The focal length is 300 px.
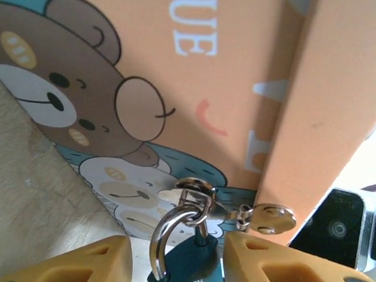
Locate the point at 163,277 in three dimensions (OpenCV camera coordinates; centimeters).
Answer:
(-0.7, 3.8, 8.3)

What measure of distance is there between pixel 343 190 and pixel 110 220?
0.118m

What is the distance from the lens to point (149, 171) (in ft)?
0.271

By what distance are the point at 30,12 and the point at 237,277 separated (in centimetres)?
7.2

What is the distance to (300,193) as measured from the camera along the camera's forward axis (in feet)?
0.229

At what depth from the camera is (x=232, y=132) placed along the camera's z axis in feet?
0.199

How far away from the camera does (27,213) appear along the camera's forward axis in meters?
0.081

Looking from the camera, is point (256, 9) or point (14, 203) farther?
point (14, 203)

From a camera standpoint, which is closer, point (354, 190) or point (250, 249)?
point (250, 249)

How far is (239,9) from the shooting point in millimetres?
39

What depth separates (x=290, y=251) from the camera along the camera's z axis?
77 millimetres

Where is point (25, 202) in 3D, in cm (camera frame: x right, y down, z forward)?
(-4.4, 1.7, 7.9)

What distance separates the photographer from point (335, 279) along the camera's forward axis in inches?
2.53

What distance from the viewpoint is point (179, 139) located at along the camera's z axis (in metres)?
0.066

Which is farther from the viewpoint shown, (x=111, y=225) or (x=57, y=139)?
(x=111, y=225)

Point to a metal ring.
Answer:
(194, 189)

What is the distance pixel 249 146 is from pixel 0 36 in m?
0.052

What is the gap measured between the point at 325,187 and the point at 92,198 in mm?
85
